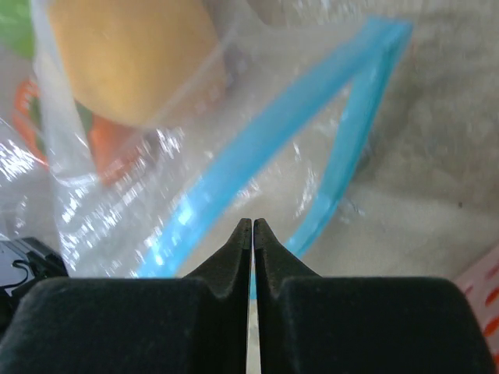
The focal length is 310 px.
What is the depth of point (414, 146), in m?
0.140
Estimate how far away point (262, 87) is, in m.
0.172
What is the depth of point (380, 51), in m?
0.128
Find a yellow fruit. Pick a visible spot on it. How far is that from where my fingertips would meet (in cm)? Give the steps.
Where the fingertips would meet: pixel (252, 223), depth: about 15.0 cm
Yellow fruit: pixel (130, 52), depth: about 14.7 cm
Forward = object depth - fingertip depth = 14.7 - 15.0 = -0.3 cm
Right of the fingertips: about -5.9 cm
Down from the fingertips: about -8.3 cm
Distance = sqrt(forward^2 + right^2 + down^2) = sqrt((-0.3)^2 + (-5.9)^2 + (-8.3)^2) = 10.2 cm
